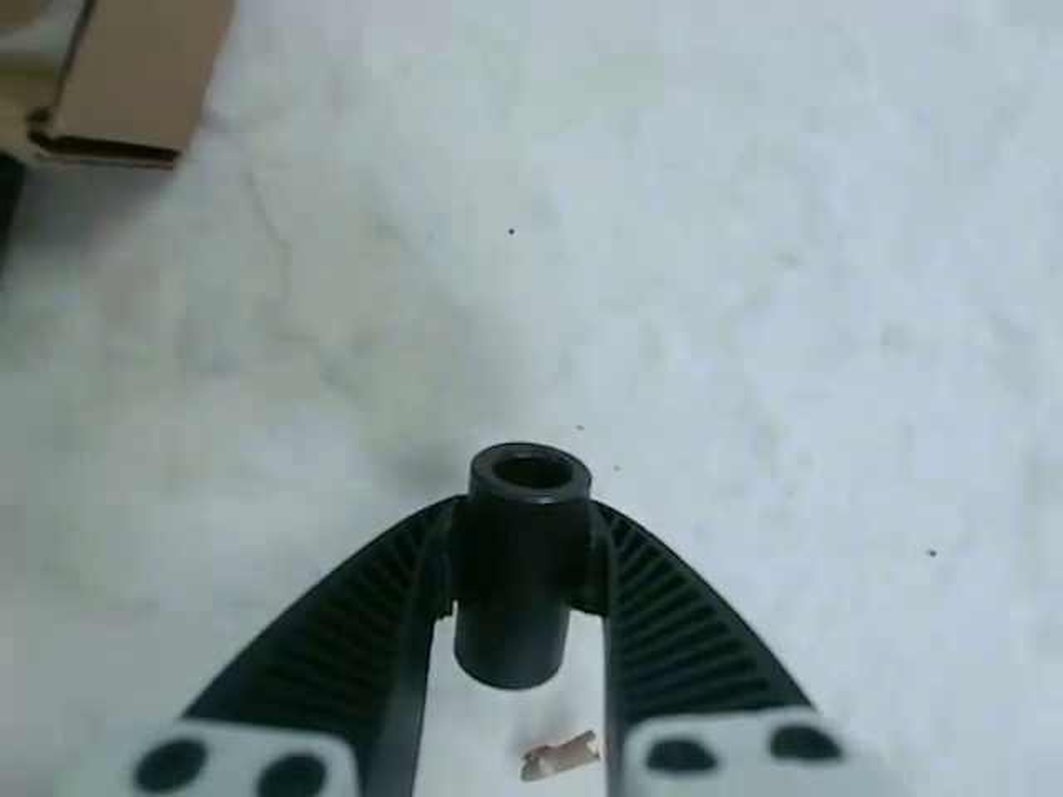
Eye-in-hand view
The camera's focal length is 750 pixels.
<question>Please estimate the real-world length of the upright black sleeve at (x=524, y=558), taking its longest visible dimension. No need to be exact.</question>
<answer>40 mm</answer>
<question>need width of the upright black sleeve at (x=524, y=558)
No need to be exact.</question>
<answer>22 mm</answer>
